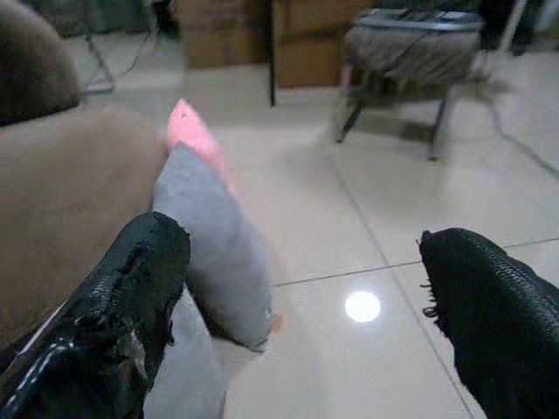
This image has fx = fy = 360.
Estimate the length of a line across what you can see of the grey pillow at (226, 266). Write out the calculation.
Actual span ≈ 42.4 cm
Edges: (170, 155), (264, 342)
Apparent span = √((264 − 170)² + (342 − 155)²) = 209 px
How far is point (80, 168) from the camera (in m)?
0.60
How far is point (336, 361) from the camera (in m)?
0.74
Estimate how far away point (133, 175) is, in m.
0.61
